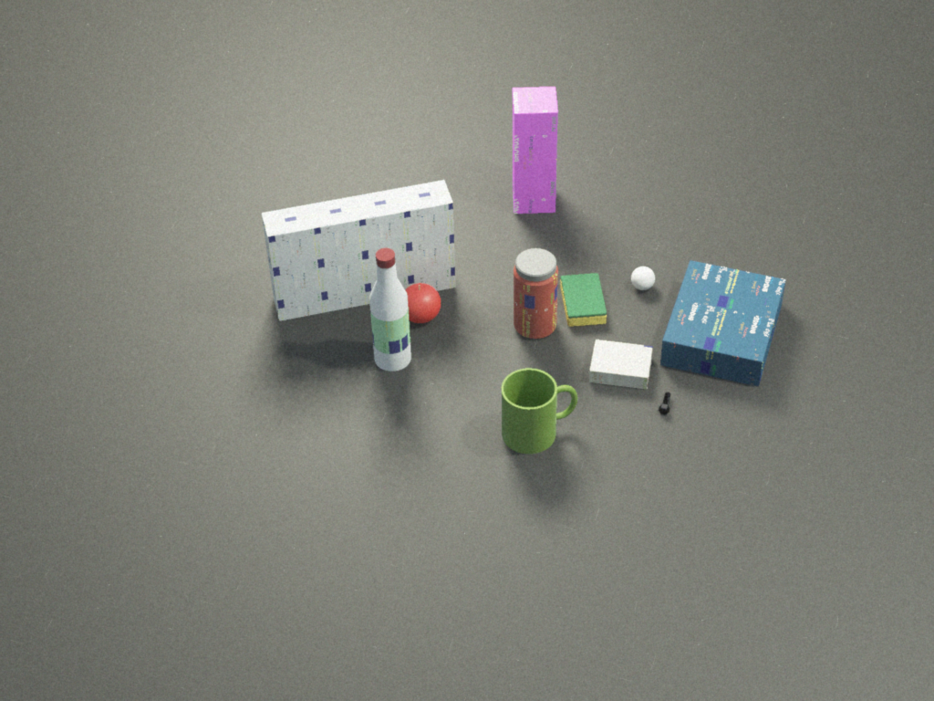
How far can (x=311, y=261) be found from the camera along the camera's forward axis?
108.27 inches

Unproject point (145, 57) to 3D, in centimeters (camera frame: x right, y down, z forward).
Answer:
(-64.4, -58.6, 335.7)

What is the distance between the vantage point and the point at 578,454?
2.609m

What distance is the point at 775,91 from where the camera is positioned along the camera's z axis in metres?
3.240

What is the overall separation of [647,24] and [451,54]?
1.340ft

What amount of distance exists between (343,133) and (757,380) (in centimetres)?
96.7

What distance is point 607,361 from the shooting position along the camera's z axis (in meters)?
2.706

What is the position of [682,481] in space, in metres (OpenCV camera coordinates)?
(0.330, 0.200, 2.566)

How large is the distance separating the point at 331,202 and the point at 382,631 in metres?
0.743

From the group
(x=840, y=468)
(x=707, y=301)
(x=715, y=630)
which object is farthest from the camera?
(x=707, y=301)

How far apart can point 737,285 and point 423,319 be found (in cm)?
52.4

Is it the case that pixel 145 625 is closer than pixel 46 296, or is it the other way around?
pixel 145 625

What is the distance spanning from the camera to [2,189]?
3.081 m

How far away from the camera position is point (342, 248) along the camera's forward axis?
274.8cm

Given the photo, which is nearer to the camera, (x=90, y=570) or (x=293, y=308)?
(x=90, y=570)

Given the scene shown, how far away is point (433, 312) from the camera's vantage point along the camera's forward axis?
278.6 centimetres

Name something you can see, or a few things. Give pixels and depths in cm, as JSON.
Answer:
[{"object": "sponge", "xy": [583, 299], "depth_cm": 281.2}]

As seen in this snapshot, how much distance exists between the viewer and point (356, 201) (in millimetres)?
2746
